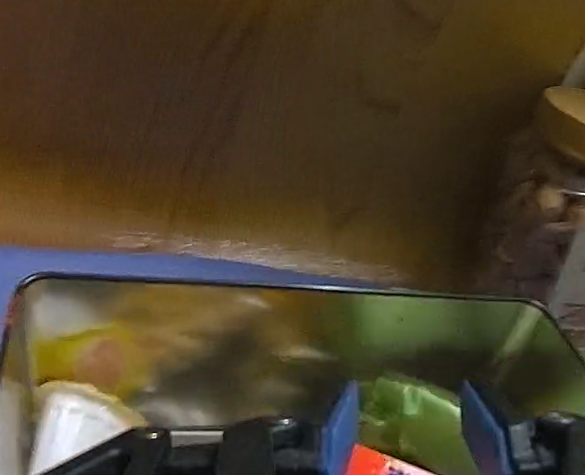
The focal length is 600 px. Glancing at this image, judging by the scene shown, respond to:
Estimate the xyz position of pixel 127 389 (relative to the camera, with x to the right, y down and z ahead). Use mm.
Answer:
(-63, 54, 211)

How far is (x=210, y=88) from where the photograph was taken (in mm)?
300

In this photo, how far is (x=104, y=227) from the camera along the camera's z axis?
1.117 feet

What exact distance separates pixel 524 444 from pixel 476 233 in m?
0.29

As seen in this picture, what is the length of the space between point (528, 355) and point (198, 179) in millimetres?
199

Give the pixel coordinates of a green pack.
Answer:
(411, 410)

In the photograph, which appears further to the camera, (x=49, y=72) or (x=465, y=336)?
(x=49, y=72)

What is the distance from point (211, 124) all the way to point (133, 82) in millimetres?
48

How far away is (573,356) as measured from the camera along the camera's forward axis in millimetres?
216

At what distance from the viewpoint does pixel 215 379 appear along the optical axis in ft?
0.72

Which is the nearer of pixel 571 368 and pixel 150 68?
pixel 571 368

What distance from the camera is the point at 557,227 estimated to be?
0.27 m

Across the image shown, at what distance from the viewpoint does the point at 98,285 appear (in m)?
0.19

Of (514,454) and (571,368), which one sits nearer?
(514,454)

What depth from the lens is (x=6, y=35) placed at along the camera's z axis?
0.872ft

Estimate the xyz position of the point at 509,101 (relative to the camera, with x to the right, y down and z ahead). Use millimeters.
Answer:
(122, -79, 321)

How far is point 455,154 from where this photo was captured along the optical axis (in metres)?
0.34

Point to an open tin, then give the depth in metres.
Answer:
(273, 298), 0.210 metres

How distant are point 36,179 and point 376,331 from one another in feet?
0.69
